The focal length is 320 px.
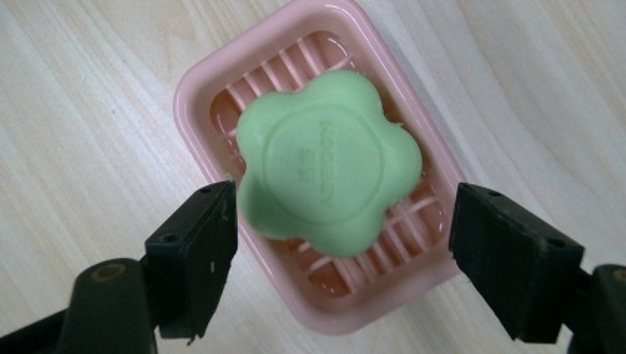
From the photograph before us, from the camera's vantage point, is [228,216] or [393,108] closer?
[228,216]

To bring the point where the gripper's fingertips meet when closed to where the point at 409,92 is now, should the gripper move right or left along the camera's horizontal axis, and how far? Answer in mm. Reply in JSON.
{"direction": "right", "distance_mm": 28}

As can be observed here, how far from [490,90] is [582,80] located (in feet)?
0.130

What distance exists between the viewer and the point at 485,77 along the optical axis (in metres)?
0.146

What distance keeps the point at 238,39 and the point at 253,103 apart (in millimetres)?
32

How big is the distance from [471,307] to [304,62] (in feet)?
0.458

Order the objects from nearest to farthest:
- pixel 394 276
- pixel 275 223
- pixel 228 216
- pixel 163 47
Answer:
pixel 228 216 < pixel 275 223 < pixel 394 276 < pixel 163 47

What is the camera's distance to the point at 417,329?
158 millimetres

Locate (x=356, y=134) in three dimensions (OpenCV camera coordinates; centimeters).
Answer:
(1.4, -1.4, 10.5)

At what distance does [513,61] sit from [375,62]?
0.073 meters

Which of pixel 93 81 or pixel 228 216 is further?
pixel 93 81

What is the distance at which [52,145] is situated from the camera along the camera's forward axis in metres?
0.165

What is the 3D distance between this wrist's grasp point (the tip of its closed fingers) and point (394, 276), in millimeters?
47

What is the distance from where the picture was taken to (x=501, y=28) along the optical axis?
14.4 cm

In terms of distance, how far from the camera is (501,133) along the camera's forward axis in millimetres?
148

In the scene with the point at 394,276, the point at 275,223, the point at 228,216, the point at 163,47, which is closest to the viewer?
the point at 228,216

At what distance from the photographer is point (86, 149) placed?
0.164 meters

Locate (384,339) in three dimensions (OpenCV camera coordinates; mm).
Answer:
(36, 82, 159)

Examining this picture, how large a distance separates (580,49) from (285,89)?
13.3cm

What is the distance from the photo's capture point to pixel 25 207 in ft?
0.553

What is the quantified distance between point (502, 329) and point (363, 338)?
2.65 inches

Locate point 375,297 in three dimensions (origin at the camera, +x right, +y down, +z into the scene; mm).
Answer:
(25, 48, 129)

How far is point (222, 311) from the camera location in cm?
16.4

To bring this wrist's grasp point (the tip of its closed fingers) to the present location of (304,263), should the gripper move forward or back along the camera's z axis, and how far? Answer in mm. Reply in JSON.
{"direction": "forward", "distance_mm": 27}

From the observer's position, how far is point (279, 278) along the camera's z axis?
0.420 feet

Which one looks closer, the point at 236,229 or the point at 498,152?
the point at 236,229

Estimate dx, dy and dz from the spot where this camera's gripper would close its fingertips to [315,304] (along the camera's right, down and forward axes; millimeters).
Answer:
(-8, 45, 17)
